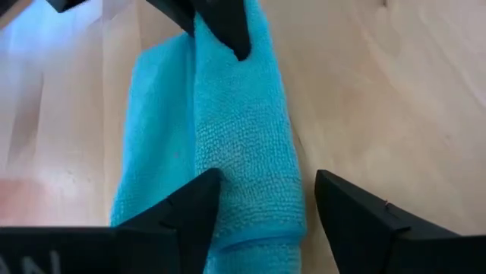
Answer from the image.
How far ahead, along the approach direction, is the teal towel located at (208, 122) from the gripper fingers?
2.2 cm from the fingertips.
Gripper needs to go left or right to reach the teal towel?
I'd say left.
